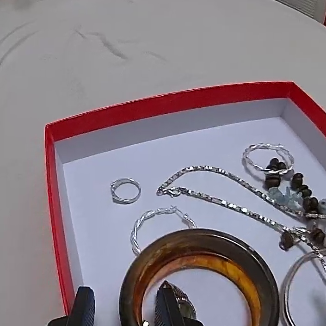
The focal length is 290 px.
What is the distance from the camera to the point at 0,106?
0.861ft

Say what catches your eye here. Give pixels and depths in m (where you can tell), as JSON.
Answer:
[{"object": "small ring", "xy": [126, 189]}, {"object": "silver chain", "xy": [231, 205]}, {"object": "twisted silver hoop", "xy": [266, 154]}, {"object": "red box", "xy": [53, 203], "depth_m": 0.137}, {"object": "dark bangle", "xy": [199, 291]}]

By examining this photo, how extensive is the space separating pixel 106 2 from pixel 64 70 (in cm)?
34.1

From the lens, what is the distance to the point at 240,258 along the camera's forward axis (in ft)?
0.441

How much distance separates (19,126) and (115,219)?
14.1cm

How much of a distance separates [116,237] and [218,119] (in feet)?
0.411

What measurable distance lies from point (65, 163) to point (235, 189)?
0.400ft

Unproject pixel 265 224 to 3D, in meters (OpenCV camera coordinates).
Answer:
(0.065, 0.036, 0.169)

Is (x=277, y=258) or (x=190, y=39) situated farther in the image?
(x=190, y=39)

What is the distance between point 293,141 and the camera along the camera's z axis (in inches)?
8.68

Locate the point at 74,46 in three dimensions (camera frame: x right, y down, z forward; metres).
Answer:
(-0.116, -0.168, 0.363)

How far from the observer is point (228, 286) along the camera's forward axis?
14.1 centimetres

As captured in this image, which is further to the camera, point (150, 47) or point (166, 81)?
point (150, 47)

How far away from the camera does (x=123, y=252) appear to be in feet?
0.505

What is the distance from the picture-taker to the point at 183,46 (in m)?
0.354

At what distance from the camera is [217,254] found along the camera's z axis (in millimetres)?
140

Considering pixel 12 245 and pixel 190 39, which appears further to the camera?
pixel 190 39

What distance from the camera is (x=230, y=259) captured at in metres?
0.138
